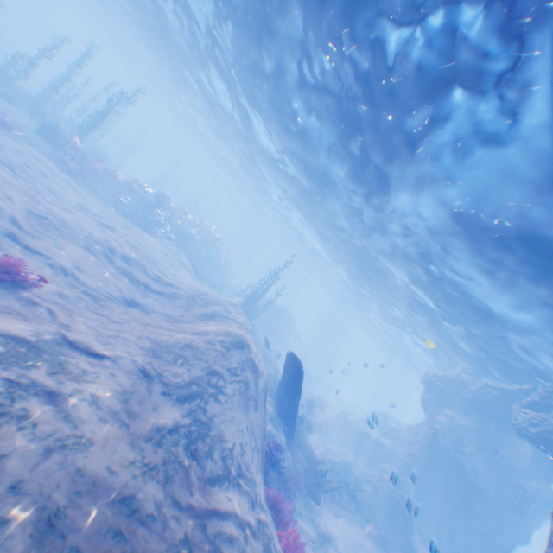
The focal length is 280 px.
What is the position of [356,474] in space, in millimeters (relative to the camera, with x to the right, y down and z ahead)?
(5863, 14545, 20281)

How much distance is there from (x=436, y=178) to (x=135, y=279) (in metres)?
13.4

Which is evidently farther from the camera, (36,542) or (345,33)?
(345,33)

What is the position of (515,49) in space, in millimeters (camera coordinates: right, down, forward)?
(5195, -4931, 6012)

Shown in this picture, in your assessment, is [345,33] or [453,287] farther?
[453,287]

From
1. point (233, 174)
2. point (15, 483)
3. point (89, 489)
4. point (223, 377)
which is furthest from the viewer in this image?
point (233, 174)

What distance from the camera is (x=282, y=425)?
14.5 meters

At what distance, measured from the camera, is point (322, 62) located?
1089 cm

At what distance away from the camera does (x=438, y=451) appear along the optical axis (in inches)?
714

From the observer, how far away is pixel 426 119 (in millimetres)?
9031

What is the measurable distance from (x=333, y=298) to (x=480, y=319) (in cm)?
4177

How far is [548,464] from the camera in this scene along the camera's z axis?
55.8 feet

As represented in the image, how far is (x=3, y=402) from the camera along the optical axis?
154 inches

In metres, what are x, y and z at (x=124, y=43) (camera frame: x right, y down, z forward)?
(-21.11, -32.42, 38.50)

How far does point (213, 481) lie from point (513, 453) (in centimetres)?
2053

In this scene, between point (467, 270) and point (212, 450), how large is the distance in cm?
1339

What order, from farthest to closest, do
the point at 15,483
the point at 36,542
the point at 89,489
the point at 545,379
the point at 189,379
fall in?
the point at 545,379 → the point at 189,379 → the point at 89,489 → the point at 15,483 → the point at 36,542

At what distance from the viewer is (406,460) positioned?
66.8ft

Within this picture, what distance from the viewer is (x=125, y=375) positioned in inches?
245

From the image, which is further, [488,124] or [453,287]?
[453,287]

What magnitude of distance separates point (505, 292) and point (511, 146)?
725cm

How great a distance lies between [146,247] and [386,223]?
1440cm

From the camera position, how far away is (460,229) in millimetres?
11492
